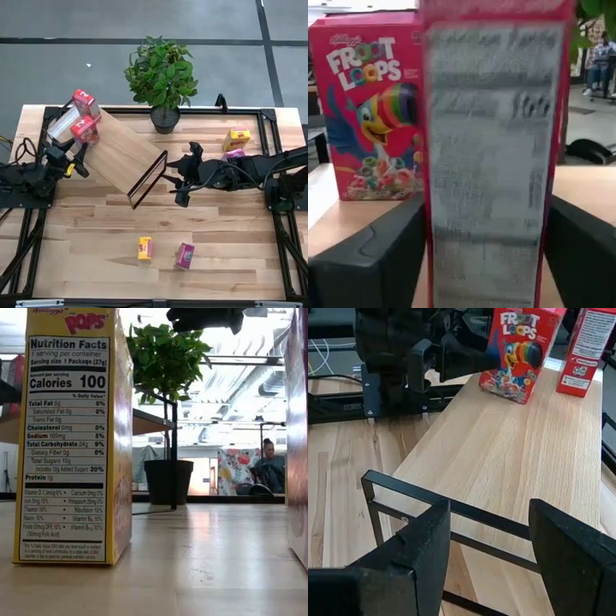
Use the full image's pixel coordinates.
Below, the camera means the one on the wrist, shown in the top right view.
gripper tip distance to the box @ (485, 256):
0.9 in.
